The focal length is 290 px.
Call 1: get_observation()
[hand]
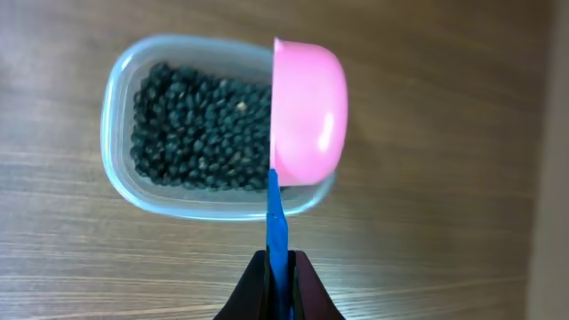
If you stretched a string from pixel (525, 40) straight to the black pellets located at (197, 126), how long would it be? 19.1 inches
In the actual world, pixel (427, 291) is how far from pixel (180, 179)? 13.2 inches
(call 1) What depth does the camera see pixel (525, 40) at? 16.4 inches
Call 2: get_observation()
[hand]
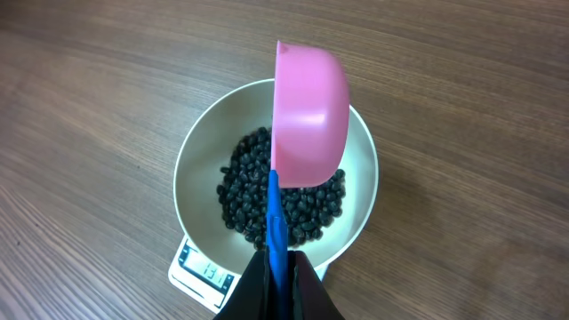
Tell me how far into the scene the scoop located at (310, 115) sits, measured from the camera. 4.6 inches
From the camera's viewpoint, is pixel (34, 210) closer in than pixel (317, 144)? No
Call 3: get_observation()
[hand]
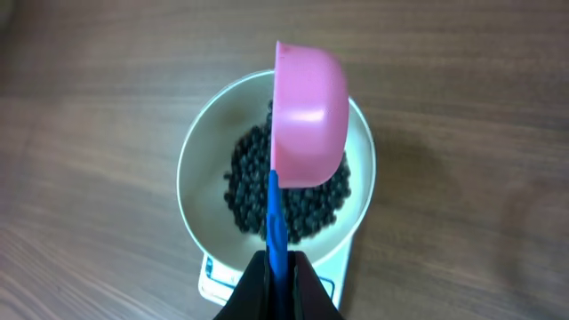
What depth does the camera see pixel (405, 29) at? 12.7 inches
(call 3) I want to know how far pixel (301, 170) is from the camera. 4.8 inches
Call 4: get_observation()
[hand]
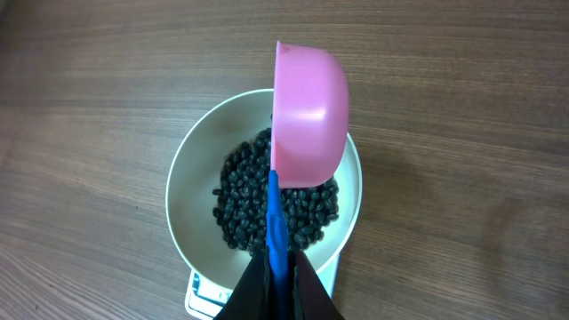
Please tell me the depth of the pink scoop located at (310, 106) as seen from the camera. 4.5 inches
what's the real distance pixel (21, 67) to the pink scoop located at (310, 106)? 28.4 inches
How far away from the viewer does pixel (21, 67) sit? 22.5 inches
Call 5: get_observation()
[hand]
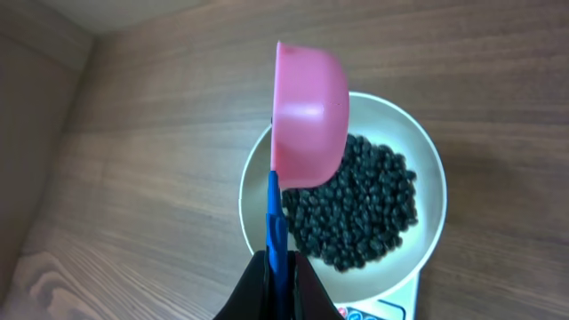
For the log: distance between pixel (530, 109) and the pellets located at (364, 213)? 7.0 inches
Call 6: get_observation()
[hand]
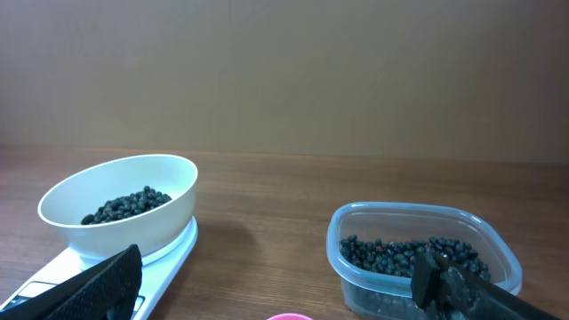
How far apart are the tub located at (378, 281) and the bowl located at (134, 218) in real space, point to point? 8.8 inches
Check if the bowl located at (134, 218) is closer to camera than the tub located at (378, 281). No
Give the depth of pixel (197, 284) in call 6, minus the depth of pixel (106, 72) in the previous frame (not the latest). -14.4 inches
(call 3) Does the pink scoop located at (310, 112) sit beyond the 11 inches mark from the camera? No
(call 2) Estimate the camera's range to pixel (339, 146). 4.9 inches
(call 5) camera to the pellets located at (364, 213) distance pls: 9.9 inches
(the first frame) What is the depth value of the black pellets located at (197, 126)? 9.3 inches
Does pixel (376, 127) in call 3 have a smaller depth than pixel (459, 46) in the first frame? Yes
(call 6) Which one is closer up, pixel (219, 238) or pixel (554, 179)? Pixel (219, 238)
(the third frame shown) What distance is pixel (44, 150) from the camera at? 19.6 inches
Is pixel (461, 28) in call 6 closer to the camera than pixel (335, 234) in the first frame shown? No
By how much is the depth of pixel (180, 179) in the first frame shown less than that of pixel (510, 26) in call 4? 2.9 inches
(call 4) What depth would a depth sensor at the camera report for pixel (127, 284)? 14.2 inches
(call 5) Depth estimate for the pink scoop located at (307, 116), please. 4.6 inches
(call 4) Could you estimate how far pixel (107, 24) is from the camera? 20.5 inches
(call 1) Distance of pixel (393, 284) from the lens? 13.6 inches
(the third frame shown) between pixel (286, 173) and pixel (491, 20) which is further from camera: Pixel (491, 20)
